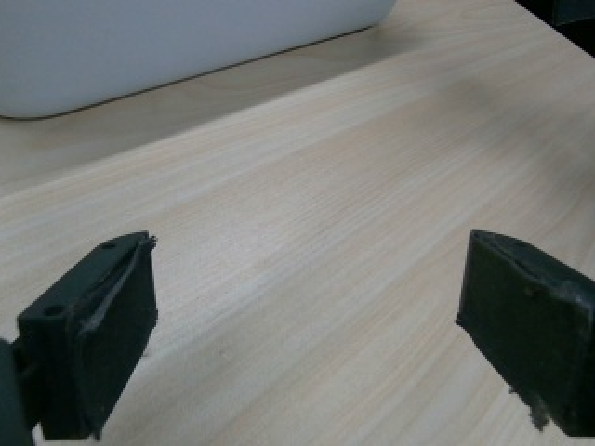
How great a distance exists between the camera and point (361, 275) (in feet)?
0.60

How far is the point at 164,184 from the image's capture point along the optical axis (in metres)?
0.17

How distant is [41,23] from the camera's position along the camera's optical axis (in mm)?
134

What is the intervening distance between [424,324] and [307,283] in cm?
5.6

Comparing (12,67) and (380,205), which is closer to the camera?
(12,67)

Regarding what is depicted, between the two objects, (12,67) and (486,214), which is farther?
(486,214)

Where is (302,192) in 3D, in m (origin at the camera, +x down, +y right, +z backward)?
(-0.015, 0.002, -0.200)

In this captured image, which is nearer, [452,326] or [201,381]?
[201,381]

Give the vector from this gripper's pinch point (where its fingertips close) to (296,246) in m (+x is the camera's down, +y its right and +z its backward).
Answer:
(0.003, -0.004, -0.066)

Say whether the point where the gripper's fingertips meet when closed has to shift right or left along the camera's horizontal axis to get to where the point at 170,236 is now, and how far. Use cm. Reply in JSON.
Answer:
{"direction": "left", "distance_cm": 5.5}

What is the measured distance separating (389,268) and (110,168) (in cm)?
13.3

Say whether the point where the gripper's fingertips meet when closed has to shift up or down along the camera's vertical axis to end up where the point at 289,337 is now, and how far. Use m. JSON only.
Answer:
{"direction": "down", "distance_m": 0.036}

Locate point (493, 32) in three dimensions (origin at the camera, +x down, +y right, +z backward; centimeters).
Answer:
(-19.2, 19.8, -41.5)

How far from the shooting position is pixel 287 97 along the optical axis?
239 millimetres

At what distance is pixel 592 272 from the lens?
24.5 centimetres

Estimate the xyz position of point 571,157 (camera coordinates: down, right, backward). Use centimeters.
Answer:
(-5.1, 21.0, -31.9)

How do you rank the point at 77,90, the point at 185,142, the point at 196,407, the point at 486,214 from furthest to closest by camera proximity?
1. the point at 486,214
2. the point at 185,142
3. the point at 77,90
4. the point at 196,407

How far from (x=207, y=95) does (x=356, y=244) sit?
11.2 cm

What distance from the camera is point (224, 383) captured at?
0.450ft

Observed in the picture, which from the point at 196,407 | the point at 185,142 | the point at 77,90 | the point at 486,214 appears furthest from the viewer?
the point at 486,214

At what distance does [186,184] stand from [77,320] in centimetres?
12.1

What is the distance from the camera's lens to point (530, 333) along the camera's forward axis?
76 mm

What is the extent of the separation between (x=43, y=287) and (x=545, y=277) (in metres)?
0.14

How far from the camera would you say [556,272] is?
0.247 ft

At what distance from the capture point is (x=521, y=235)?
24.2 cm

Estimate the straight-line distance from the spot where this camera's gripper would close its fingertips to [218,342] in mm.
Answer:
57
